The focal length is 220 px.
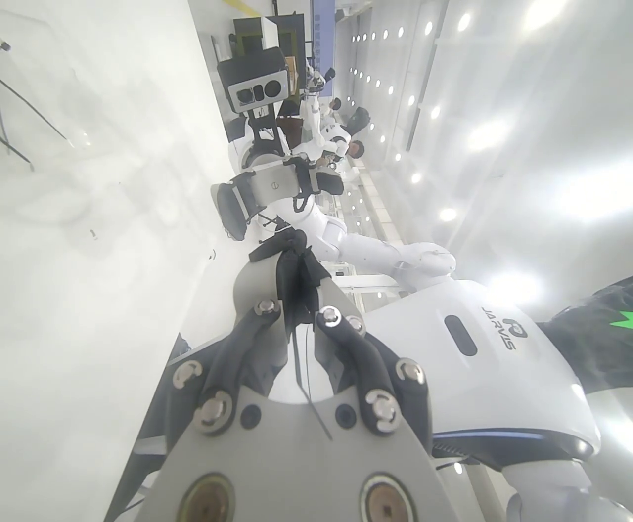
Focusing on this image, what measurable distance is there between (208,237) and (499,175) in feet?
14.918

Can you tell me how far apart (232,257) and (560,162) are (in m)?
4.131

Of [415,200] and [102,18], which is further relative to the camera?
[415,200]

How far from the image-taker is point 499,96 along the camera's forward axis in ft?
10.825

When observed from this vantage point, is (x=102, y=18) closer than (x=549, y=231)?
Yes

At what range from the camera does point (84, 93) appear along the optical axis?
243 mm

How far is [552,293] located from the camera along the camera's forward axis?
293.7cm

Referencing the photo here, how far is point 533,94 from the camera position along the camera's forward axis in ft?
9.525

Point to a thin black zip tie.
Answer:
(296,363)

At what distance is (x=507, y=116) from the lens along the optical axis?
10.574 feet

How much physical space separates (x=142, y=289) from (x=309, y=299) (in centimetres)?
29.7

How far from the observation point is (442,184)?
445.0cm

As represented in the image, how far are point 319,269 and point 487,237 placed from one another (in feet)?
15.596

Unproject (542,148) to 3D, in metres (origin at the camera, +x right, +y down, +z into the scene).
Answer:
(3.108, -1.445, 2.881)

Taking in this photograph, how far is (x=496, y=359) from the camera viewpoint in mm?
324

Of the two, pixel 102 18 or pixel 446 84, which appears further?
pixel 446 84

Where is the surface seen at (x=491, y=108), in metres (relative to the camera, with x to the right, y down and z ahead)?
(2.898, -2.336, 3.419)

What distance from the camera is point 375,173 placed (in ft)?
20.215
